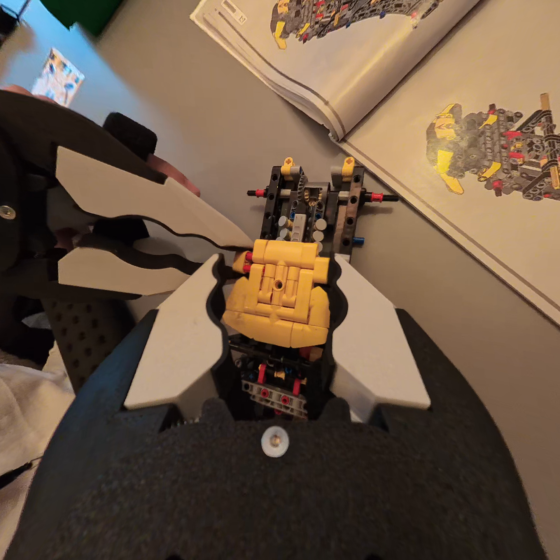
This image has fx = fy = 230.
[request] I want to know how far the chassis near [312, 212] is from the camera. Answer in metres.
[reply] 0.180 metres.
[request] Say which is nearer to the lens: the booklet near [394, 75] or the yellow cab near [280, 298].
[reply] The yellow cab.
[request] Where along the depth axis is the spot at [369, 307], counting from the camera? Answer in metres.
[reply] 0.091 metres.
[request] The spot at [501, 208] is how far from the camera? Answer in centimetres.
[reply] 15.9 centimetres.
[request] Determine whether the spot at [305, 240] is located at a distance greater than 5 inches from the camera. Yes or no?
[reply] Yes.
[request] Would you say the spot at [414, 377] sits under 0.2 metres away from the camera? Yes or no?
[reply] Yes.
